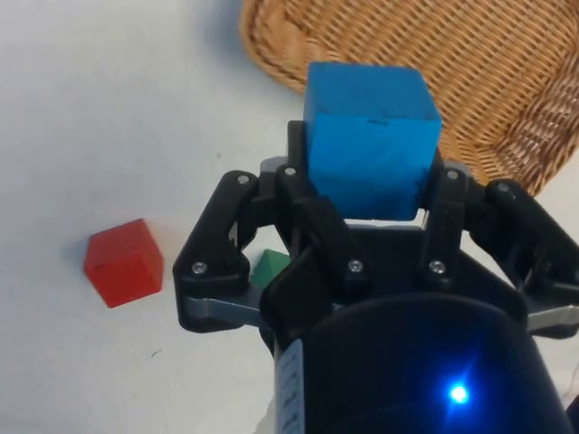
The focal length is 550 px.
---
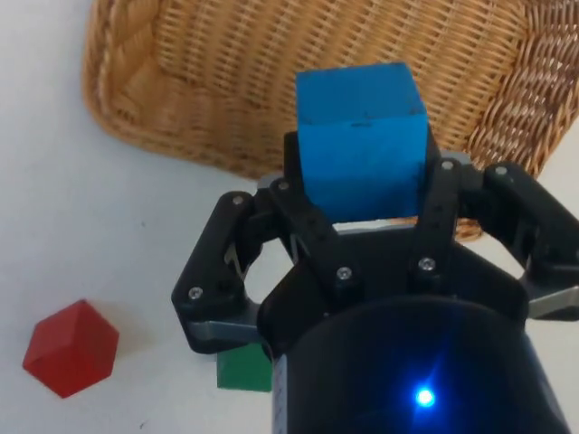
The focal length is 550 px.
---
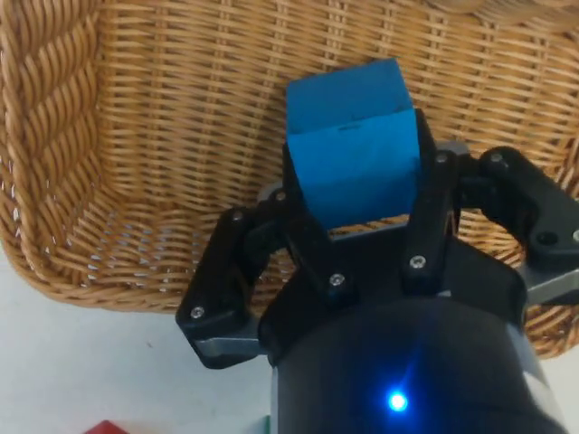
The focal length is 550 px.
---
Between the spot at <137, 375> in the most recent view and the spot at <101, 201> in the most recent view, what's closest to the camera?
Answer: spot at <101, 201> in the most recent view
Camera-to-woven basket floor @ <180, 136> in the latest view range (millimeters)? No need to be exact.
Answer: 278
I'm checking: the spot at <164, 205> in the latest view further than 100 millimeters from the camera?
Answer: Yes
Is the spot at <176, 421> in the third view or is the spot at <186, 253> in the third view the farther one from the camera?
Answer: spot at <176, 421> in the third view
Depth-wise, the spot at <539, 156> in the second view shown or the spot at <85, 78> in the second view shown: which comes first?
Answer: spot at <85, 78> in the second view shown
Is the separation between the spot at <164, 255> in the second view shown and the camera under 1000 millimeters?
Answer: Yes
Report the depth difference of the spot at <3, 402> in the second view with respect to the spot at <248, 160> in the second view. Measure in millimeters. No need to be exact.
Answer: 176
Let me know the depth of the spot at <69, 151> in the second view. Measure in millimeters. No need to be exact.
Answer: 393
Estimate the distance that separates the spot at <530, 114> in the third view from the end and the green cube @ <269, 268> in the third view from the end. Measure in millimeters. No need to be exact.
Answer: 270
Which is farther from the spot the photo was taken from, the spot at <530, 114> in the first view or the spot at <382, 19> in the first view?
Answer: spot at <530, 114> in the first view
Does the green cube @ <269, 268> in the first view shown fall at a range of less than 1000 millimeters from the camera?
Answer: Yes
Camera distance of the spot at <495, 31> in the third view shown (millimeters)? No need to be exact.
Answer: 257
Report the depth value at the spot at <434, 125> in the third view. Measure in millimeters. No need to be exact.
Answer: 280
